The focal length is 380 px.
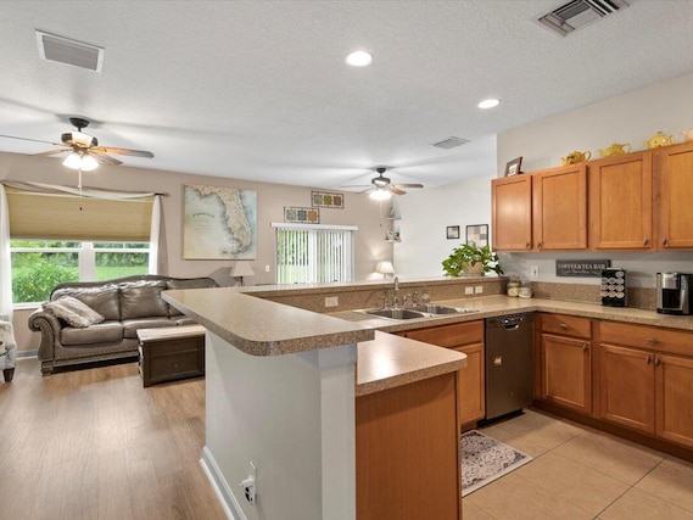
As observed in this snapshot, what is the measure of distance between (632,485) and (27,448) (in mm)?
3934

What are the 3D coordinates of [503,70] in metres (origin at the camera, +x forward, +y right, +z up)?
(2.78, 1.13, 1.38)

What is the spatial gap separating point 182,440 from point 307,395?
6.82ft

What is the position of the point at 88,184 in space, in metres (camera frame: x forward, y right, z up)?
(5.28, -3.73, 1.09)

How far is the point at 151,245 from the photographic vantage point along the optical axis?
5748mm

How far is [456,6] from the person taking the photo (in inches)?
81.9

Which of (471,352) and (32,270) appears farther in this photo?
(32,270)

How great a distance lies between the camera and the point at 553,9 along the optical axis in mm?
2122

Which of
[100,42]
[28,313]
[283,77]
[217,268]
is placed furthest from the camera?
[217,268]

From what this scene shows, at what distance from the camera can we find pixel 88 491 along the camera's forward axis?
2.12m

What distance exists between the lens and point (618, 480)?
7.60ft

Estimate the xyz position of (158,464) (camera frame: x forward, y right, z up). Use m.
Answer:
(2.42, -1.23, -1.34)

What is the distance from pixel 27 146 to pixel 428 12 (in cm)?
500

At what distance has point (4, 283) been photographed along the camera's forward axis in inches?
184

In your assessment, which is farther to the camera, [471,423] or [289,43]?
[471,423]

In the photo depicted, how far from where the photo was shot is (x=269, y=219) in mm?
6868

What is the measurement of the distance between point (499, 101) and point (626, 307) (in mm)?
2010

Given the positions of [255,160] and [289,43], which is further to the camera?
[255,160]

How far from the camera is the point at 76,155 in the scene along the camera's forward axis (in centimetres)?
366

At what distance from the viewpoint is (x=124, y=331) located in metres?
4.69

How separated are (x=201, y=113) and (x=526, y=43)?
108 inches

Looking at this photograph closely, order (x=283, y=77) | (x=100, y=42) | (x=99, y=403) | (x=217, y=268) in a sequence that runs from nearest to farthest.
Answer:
(x=100, y=42) < (x=283, y=77) < (x=99, y=403) < (x=217, y=268)

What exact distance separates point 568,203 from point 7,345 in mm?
5852
